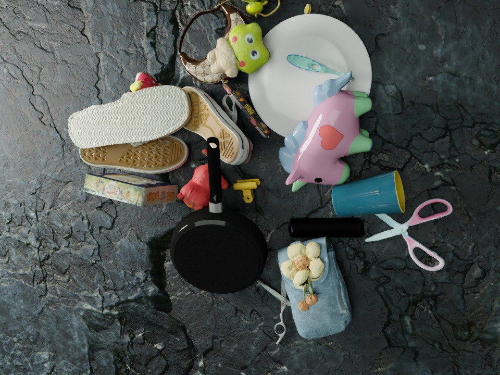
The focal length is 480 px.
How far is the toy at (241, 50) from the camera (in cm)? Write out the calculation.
Opposite edges: (207, 61), (263, 41)
Physical size parallel to the image plane ~ 11.2 cm
Size in pixels = sqrt((263 - 207)**2 + (61 - 41)**2) = 59 px
Distance from the camera = focal length * physical size / size in pixels = 480 * 11.2 / 59 = 91.1 cm
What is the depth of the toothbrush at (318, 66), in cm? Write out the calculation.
Opposite edges: (286, 56), (342, 75)
Physical size parallel to the image plane ~ 11.0 cm
Size in pixels = sqrt((342 - 286)**2 + (75 - 56)**2) = 59 px
Distance from the camera = focal length * physical size / size in pixels = 480 * 11.0 / 59 = 89.5 cm
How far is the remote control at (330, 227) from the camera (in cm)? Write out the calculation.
Opposite edges: (287, 228), (364, 227)
Physical size parallel to the image plane ~ 15.2 cm
Size in pixels = sqrt((364 - 287)**2 + (228 - 227)**2) = 77 px
Distance from the camera = focal length * physical size / size in pixels = 480 * 15.2 / 77 = 94.8 cm
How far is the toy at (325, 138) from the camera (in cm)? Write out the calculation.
Opposite edges: (351, 73), (285, 183)
Physical size parallel to the image plane ~ 23.7 cm
Size in pixels = sqrt((351 - 285)**2 + (183 - 73)**2) = 128 px
Distance from the camera = focal length * physical size / size in pixels = 480 * 23.7 / 128 = 88.9 cm
